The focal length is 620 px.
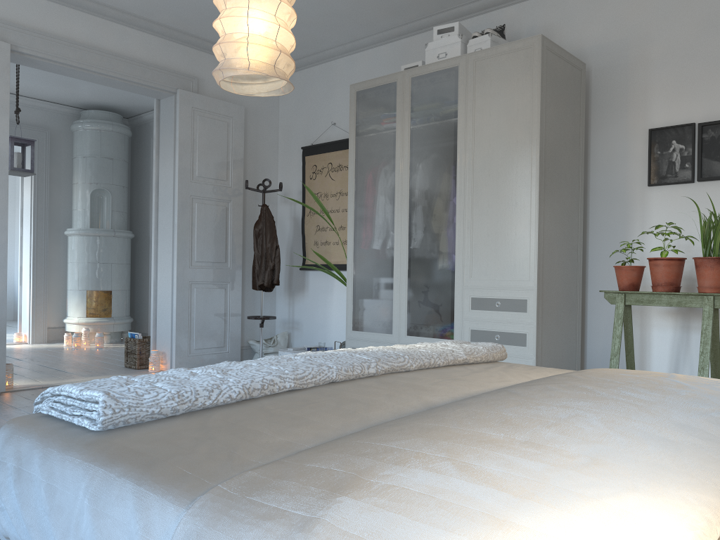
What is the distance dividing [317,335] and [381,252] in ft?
4.85

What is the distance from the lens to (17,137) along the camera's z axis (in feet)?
18.1

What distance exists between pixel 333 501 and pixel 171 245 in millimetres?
4750

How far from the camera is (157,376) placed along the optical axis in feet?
4.44

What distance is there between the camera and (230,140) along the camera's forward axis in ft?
18.0

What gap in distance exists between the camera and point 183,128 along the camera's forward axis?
5138 mm

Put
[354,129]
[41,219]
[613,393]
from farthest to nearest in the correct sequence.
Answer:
[41,219] → [354,129] → [613,393]

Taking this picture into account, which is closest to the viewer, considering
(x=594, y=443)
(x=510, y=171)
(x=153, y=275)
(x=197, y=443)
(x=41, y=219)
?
(x=594, y=443)

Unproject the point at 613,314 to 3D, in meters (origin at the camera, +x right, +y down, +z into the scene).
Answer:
(1.58, 0.21, 3.88)

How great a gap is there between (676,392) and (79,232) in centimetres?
712

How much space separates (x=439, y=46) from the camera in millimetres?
4036

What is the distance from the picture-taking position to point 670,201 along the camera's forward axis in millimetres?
3665

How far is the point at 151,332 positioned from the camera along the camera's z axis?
17.6ft

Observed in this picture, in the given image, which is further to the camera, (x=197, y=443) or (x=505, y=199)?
(x=505, y=199)

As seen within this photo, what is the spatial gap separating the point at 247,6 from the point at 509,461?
84.6 inches

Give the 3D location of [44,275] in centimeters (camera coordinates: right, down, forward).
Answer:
(-368, -7, 728)

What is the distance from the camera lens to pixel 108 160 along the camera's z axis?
7.29m

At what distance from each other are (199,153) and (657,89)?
349 cm

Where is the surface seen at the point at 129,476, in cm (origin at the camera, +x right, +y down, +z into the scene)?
(-34, 29, 92)

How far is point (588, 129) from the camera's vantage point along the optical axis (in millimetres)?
3993

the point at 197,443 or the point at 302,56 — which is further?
the point at 302,56

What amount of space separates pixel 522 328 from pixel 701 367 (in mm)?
893

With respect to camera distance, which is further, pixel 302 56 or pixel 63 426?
pixel 302 56
